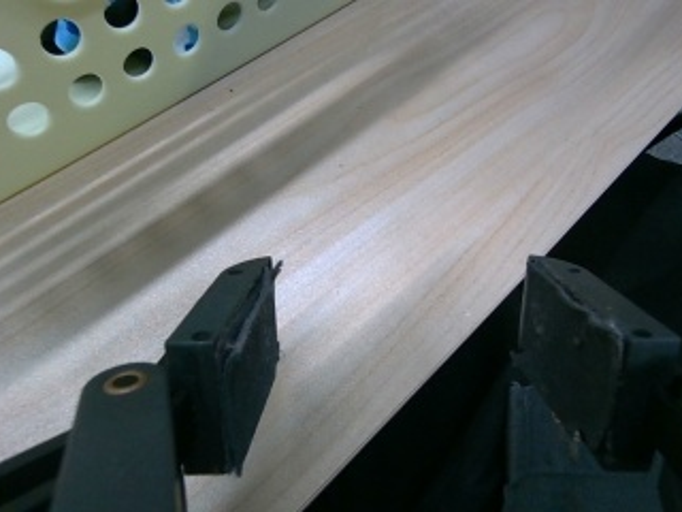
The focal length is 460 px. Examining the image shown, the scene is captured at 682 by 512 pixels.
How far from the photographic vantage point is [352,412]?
0.113m

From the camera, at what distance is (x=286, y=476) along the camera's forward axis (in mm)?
105

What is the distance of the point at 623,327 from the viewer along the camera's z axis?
2.66 inches

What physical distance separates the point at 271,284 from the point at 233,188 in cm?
5.4

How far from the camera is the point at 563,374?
81 millimetres

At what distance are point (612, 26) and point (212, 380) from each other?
8.69 inches

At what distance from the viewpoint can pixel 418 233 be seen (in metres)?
0.138

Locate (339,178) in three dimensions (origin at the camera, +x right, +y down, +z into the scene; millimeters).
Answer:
(0, -24, 143)

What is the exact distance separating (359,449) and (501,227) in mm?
79

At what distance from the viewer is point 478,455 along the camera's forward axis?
19.3 cm

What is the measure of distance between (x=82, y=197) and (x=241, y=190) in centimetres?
4.2

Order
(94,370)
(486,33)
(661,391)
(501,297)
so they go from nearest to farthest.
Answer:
(661,391) < (94,370) < (501,297) < (486,33)

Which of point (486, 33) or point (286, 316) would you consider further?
point (486, 33)

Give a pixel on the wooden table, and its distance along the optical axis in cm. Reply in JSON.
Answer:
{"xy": [339, 161], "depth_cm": 14.5}

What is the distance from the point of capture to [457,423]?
0.199 m

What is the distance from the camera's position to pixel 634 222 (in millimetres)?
262

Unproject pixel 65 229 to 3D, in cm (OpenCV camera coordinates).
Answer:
(-7.2, -0.7, 12.5)

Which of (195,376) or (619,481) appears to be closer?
(195,376)
